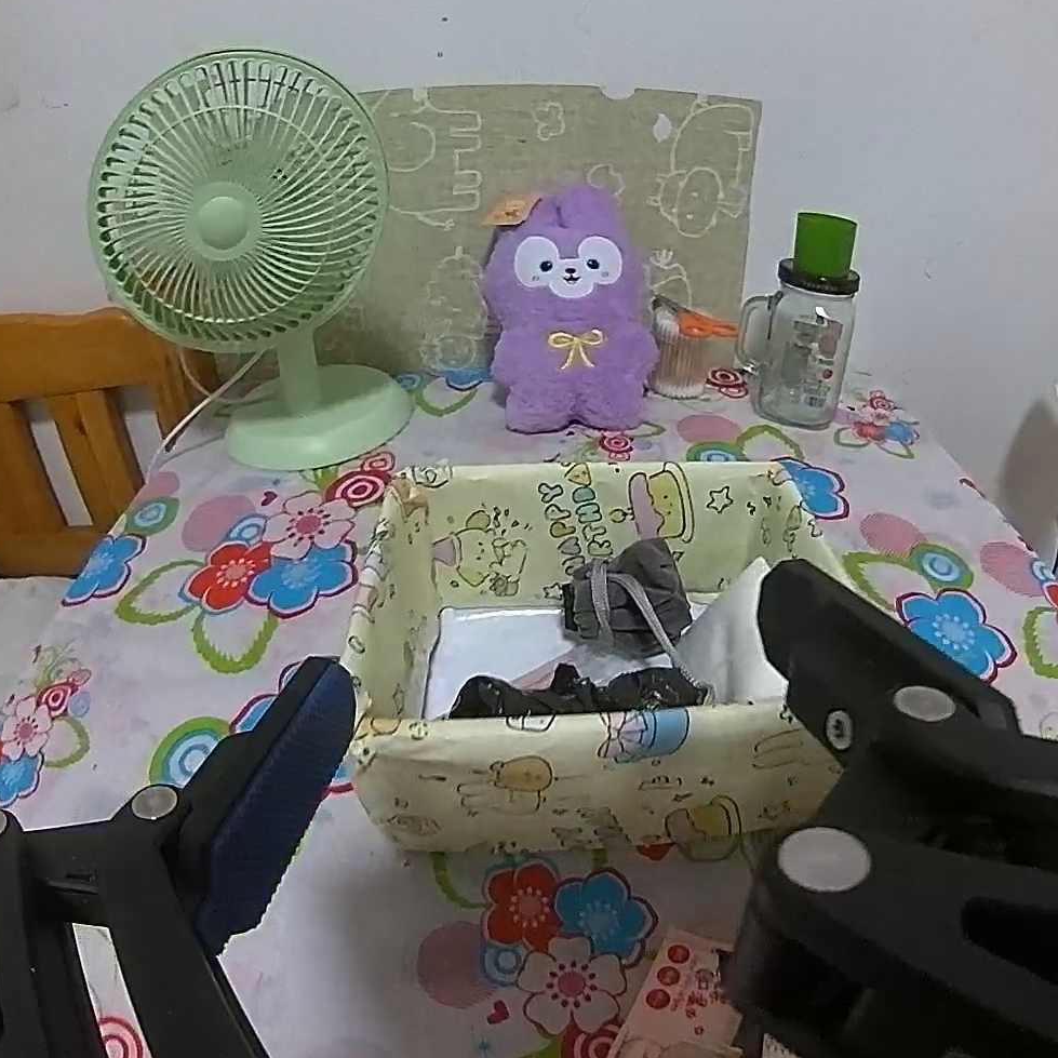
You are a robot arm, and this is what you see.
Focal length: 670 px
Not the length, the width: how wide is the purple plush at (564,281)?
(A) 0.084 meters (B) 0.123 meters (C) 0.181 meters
(B) 0.123 meters
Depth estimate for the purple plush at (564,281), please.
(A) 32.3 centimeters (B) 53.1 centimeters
(B) 53.1 centimeters
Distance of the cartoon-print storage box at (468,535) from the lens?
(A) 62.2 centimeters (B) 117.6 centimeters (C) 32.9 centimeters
(C) 32.9 centimeters
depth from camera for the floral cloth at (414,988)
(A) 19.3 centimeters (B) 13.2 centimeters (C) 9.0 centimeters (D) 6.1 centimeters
(A) 19.3 centimeters
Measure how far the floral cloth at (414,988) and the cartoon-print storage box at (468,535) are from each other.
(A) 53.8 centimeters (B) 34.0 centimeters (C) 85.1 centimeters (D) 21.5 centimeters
(D) 21.5 centimeters
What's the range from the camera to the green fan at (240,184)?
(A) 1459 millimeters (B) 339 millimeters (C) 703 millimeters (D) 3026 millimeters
(B) 339 millimeters
